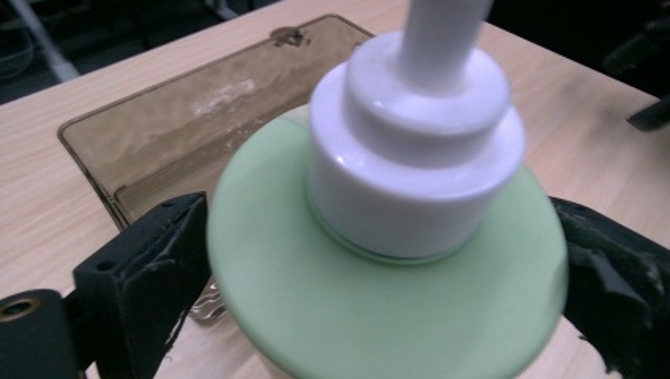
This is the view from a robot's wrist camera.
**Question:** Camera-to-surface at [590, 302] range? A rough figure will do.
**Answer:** 7 cm.

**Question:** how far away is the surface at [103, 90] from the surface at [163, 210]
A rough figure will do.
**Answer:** 38 cm.

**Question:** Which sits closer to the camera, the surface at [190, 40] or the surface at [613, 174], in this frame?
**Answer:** The surface at [613, 174].

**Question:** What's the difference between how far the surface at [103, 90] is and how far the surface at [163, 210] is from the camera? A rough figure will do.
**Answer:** 30 cm.

